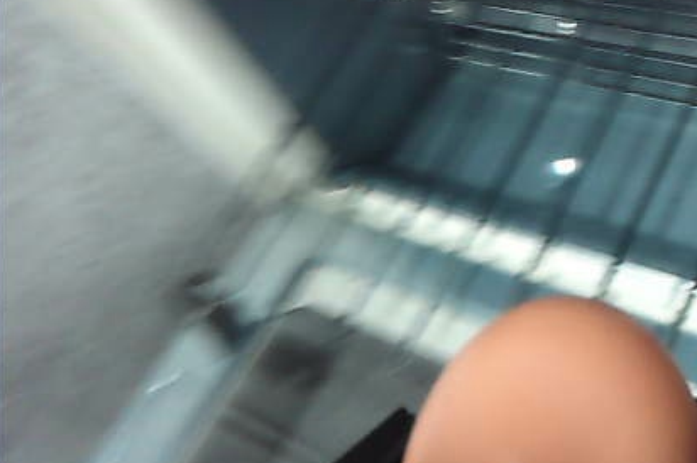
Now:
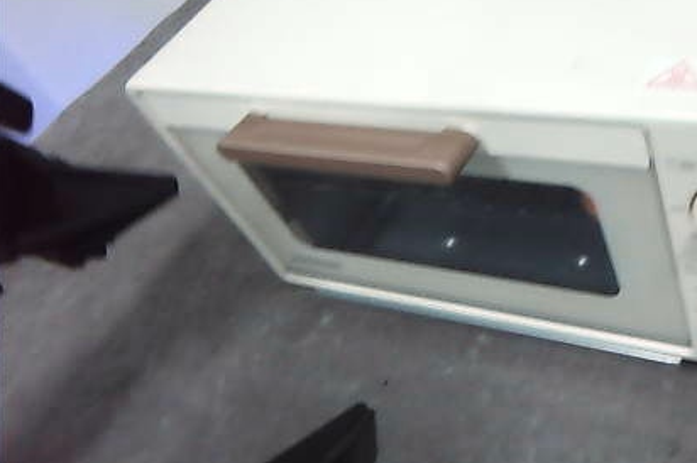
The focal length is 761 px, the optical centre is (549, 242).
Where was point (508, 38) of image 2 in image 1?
out of view
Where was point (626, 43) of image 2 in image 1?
out of view
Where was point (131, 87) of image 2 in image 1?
out of view
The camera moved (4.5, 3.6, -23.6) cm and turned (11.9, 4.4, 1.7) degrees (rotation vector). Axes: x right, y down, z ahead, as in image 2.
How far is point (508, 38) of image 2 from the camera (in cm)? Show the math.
Match in image 1: out of view, so can't triangulate
Depth by eye ≈ 34.9 cm
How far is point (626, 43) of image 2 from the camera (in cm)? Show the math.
Match in image 1: out of view, so can't triangulate
Depth by eye ≈ 32.3 cm
